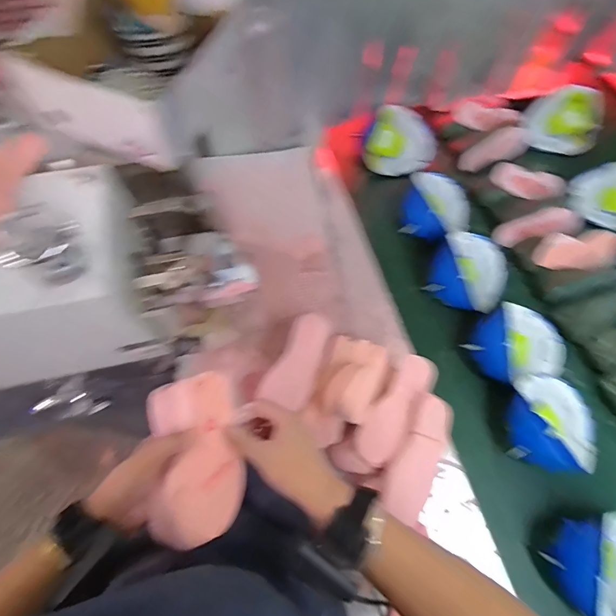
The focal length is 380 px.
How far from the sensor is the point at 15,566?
0.347 metres

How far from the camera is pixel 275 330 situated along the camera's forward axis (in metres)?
0.642

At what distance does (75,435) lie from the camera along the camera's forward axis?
1193 mm

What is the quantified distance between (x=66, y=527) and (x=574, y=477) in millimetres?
717

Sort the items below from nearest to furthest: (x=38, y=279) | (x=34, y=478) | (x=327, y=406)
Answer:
(x=38, y=279)
(x=327, y=406)
(x=34, y=478)

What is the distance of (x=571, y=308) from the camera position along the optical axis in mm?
702

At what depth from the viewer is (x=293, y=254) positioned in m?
0.681

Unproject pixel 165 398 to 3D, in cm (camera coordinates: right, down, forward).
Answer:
(-16.3, 10.3, 42.9)

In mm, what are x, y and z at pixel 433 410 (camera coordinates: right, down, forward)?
(172, 142, 523)

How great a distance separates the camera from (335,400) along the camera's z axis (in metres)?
0.502

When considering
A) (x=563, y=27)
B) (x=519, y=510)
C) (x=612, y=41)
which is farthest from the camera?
(x=612, y=41)

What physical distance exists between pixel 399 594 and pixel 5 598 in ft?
1.176

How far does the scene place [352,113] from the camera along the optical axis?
2.513 feet

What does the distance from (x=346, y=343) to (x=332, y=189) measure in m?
0.341

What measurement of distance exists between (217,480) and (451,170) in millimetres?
765

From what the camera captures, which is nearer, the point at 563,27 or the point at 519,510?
the point at 519,510

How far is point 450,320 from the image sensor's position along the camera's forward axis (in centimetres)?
75.3

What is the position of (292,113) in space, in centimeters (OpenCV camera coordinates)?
(-2.9, -36.8, 71.2)

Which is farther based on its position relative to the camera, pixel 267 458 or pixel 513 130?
pixel 513 130

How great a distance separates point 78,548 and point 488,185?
888 mm

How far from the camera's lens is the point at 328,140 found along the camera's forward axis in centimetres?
79.2

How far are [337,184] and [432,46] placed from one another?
11.50 inches

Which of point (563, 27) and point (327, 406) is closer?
point (327, 406)
